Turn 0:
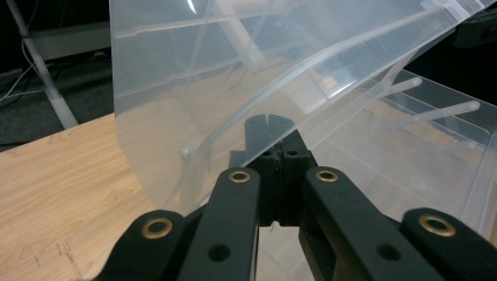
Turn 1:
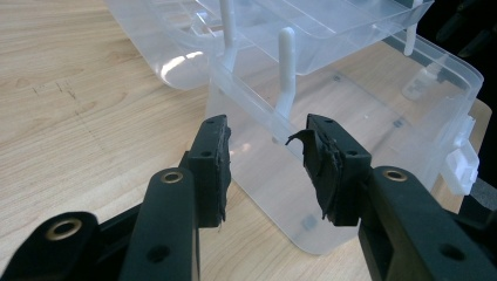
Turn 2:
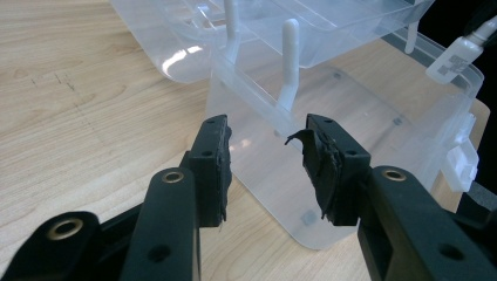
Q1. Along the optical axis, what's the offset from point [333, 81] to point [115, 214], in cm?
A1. -22

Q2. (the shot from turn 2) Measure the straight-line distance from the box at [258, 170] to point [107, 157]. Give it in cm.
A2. 14

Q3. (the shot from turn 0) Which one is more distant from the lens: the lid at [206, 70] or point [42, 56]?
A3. point [42, 56]

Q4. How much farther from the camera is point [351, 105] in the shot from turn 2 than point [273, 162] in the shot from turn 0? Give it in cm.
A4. 30

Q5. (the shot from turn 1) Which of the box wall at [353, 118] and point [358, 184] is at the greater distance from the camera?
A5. box wall at [353, 118]

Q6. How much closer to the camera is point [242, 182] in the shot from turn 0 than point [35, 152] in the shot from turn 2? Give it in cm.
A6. 14

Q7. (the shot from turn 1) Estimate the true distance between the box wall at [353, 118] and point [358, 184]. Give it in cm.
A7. 32

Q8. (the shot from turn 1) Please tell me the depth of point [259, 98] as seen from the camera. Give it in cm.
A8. 17

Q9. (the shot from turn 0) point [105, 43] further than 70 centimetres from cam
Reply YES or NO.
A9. YES

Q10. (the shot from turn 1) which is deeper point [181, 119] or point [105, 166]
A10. point [181, 119]

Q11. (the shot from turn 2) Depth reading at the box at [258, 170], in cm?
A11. 26

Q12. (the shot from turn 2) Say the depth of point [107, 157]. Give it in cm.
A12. 23

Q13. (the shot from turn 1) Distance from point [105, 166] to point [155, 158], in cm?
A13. 4

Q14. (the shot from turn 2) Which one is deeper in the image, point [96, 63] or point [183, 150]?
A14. point [96, 63]

